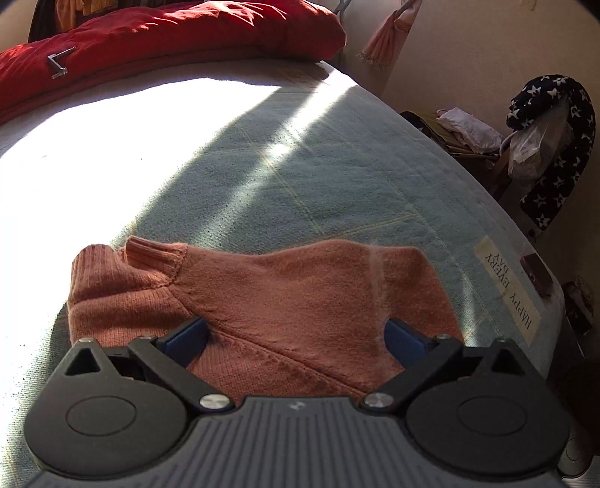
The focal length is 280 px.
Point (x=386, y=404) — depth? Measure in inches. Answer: 2.4 inches
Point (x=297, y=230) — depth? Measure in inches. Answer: 10.4 inches
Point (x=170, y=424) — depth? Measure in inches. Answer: 1.9 inches
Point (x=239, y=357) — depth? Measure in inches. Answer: 4.9 inches
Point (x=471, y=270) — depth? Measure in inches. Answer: 11.9 inches
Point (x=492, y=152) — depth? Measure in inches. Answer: 34.1 inches
